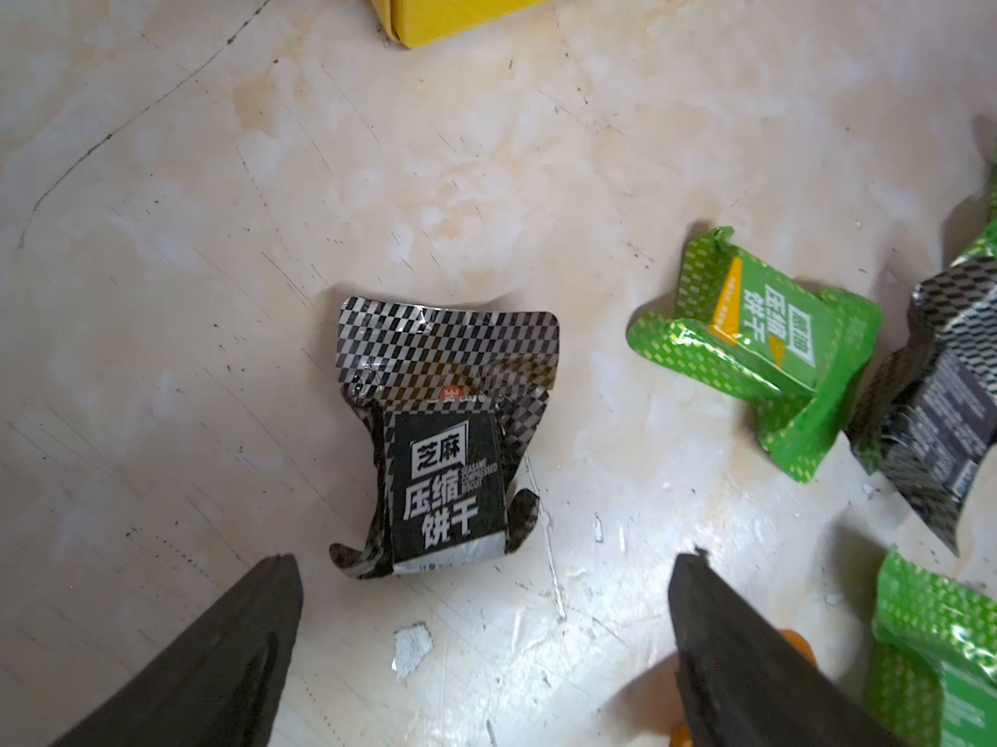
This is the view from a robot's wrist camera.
Operator: Determine the axial distance between the fingertips and the black packet. Report lengths in millimetres.
Robot: Roughly 33 millimetres.
Operator: how far left-right is the black packet relative to the hand
Report lengths in millimetres.
Robot: 9 millimetres to the left.
Operator: Relative to the claw's center line in the wrist camera, how far up or down is the black packet? Report lengths in millimetres.
Robot: Moving 7 millimetres up aligns it.
